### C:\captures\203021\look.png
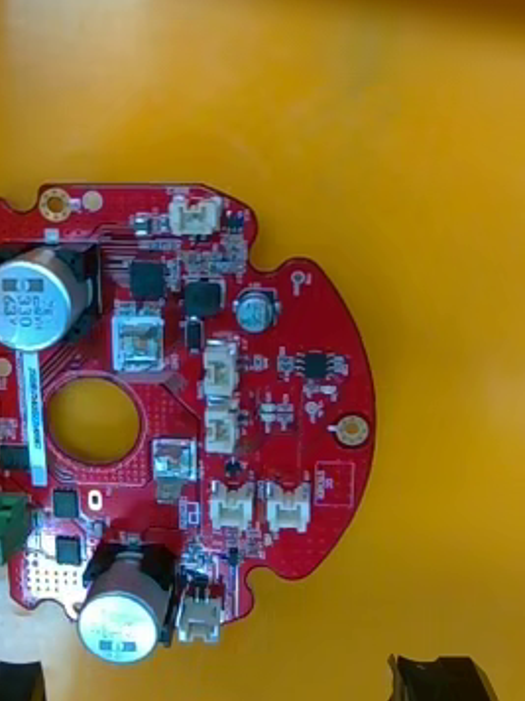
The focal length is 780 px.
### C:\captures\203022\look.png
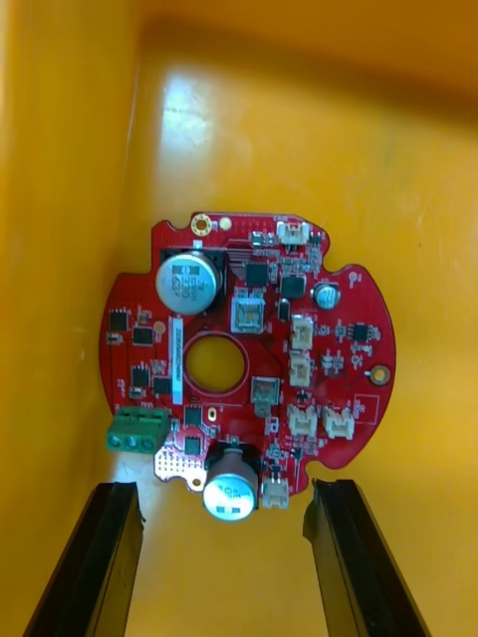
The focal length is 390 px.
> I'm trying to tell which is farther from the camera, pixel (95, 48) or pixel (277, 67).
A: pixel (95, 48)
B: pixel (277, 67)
B
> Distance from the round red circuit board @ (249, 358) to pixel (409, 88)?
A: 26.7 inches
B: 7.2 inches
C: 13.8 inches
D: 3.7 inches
D
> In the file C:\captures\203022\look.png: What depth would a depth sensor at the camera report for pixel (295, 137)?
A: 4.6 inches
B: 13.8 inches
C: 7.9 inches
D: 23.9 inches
A
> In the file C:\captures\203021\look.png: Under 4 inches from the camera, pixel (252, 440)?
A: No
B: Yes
A
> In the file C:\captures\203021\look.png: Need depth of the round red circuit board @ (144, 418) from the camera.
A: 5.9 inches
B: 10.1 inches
A
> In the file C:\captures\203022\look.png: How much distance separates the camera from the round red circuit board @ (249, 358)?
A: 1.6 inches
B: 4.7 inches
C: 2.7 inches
B
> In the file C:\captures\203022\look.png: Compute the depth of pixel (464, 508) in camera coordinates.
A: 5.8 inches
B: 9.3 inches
A
